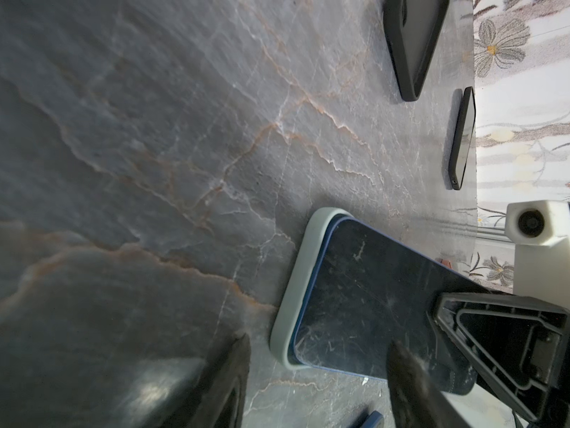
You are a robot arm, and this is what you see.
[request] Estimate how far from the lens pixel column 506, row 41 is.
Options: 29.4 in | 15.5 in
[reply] 15.5 in
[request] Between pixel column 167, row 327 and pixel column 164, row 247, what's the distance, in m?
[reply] 0.024 m
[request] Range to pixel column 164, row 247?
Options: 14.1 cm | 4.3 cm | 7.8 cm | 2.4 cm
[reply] 7.8 cm
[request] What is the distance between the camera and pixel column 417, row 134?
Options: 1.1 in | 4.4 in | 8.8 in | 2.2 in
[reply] 8.8 in
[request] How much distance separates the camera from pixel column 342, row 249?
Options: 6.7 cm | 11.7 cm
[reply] 11.7 cm
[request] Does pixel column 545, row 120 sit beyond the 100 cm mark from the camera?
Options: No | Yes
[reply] No
